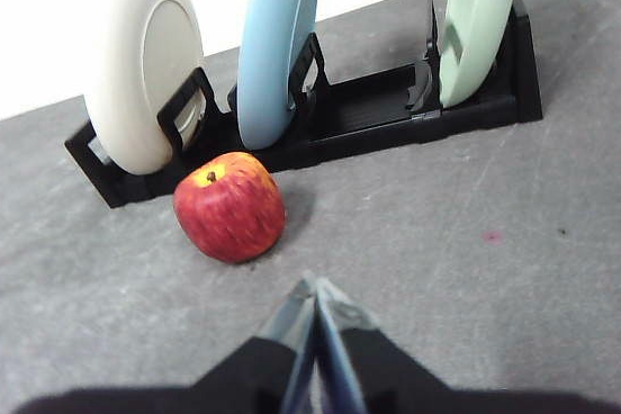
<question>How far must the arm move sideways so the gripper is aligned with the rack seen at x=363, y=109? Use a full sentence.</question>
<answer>Relative to the jaws, the side-to-side position of the rack is 4.4 cm to the right.</answer>
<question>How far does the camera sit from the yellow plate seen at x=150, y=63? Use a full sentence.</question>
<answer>The depth of the yellow plate is 41.8 cm.</answer>
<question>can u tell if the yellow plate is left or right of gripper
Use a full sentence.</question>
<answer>In the photo, the yellow plate is found to the left of the gripper.</answer>
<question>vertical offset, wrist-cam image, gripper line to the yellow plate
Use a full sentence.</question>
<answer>In the wrist camera image, the vertical offset of the yellow plate from the gripper's pointing line is 2.0 cm up.</answer>
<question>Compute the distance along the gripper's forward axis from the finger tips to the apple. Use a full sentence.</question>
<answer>Moving straight along its axis, the tool tip reaches the level of the apple after 18.2 cm.</answer>
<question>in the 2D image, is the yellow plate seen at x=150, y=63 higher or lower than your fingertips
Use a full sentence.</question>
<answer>In the 2D image, the yellow plate seen at x=150, y=63 appears higher than the fingertips.</answer>
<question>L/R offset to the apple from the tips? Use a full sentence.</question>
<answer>To be in line with the apple, the fingertips should slide 5.5 cm to the left.</answer>
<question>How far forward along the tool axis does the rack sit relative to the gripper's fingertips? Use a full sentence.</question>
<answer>The forward offset of the rack from the gripper's fingertips along the tool axis is 35.0 cm.</answer>
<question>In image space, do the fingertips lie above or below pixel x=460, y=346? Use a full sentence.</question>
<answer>In the picture, the fingertips are above pixel x=460, y=346.</answer>
